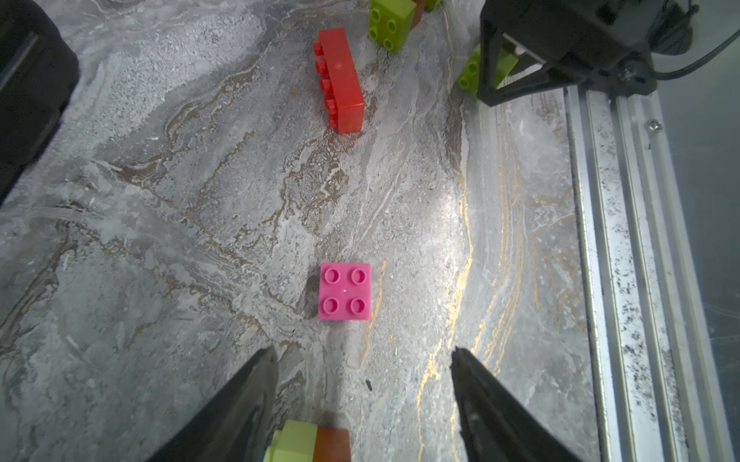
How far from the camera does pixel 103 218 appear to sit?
0.548 feet

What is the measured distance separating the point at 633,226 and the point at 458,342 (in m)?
0.169

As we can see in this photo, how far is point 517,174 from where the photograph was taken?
20.8 centimetres

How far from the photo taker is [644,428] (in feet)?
0.561

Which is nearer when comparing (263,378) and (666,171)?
(263,378)

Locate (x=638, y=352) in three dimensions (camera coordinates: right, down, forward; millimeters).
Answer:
(194, 89, 183)

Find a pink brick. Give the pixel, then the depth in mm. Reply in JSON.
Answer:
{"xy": [345, 292], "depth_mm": 154}

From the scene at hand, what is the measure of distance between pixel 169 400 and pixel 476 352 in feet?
0.624

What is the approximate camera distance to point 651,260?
0.199m

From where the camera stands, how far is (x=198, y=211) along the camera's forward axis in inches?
6.86

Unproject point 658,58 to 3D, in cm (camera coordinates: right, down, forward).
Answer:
(28.5, -14.5, 25.0)

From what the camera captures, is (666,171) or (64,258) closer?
(64,258)

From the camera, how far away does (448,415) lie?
16.4cm

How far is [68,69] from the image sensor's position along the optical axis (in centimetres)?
17.6

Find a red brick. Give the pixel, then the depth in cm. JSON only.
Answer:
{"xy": [342, 76], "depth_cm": 17.5}

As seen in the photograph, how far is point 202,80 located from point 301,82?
2.86 inches

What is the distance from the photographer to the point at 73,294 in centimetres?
15.6

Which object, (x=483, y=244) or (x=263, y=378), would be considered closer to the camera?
(x=263, y=378)

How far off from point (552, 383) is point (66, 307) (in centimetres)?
31.0
